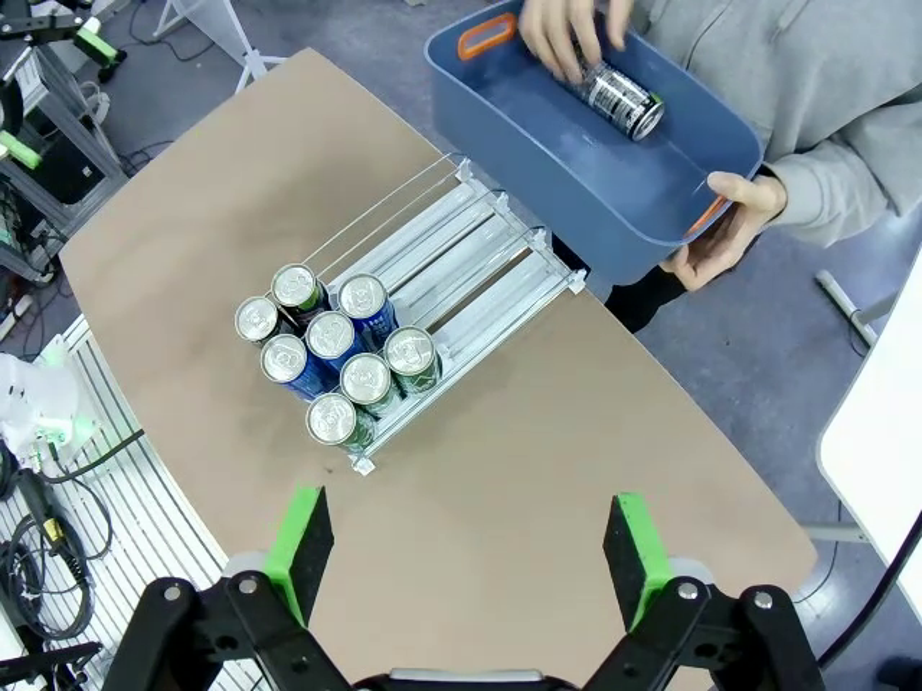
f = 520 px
Which is the more faraway one, the dispenser lanes or the black can? -> The dispenser lanes.
How far does the black can at pixel (620, 94) sit from the cans at pixel (333, 362)? -> About 0.400 m.
Planning a pinch grasp on the cans: how wide is it? -> About 0.049 m.
Guess how far the cans is from the lens. -> About 0.521 m.
